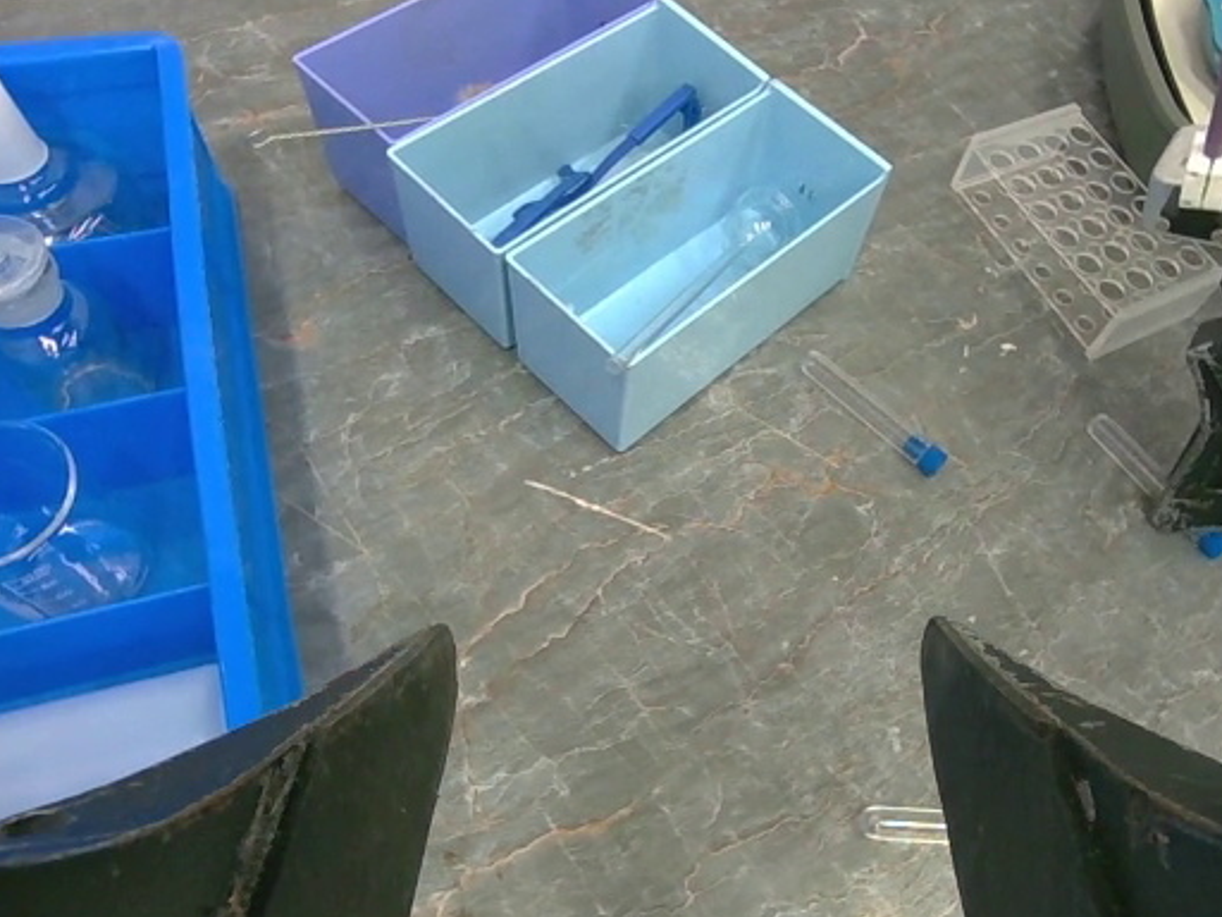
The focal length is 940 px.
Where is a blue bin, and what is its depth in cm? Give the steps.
Location: (602, 271)
Endpoints: (537, 375), (844, 132)
Apparent size = √((844 − 537)² + (375 − 132)²) = 392 px
True size ≈ 18.1 cm
Depth = focal length × true size / apparent size = 940 × 18.1 / 392 = 43.4 cm
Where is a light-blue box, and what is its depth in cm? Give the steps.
Location: (490, 156)
Endpoints: (425, 273), (682, 7)
Apparent size = √((682 − 425)² + (273 − 7)²) = 370 px
True size ≈ 18.1 cm
Depth = focal length × true size / apparent size = 940 × 18.1 / 370 = 46.0 cm
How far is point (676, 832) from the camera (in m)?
0.36
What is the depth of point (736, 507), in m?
0.42
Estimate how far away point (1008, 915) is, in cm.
11.0
